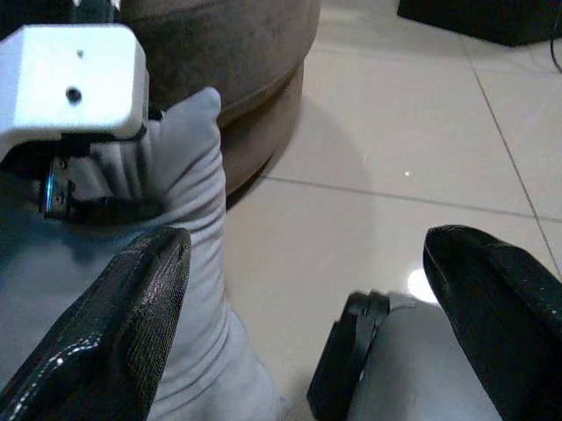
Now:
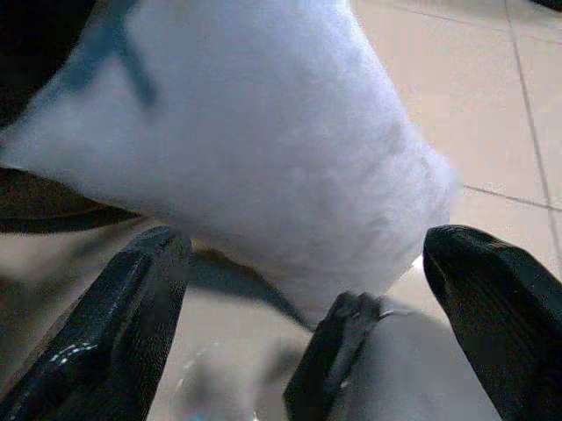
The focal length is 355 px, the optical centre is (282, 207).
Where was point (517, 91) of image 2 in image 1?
[487, 117]
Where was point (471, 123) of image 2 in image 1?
[450, 149]
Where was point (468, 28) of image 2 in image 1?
[433, 68]
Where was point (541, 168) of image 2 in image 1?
[522, 183]
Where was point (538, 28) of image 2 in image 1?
[495, 62]
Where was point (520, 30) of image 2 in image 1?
[479, 65]
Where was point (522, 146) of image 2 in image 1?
[500, 164]
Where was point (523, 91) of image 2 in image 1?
[492, 116]
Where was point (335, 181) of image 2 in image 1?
moved
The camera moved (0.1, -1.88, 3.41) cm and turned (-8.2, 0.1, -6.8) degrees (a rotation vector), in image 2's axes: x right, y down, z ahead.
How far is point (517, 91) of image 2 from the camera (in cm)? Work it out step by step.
In image 1: (487, 117)
Lens distortion: small
With the camera's turn undone = (487, 117) rotated by (8.2, -0.1, 6.8) degrees = (508, 87)
Parallax in x = 508 − 517 = -9 px, too small to triangulate
Depth ≈ 74.9 cm
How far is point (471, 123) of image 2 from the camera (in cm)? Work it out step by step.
In image 1: (450, 149)
Lens distortion: small
With the camera's turn undone = (450, 149) rotated by (8.2, -0.1, 6.8) degrees = (463, 117)
Parallax in x = 463 − 471 = -8 px, too small to triangulate
Depth ≈ 67.6 cm
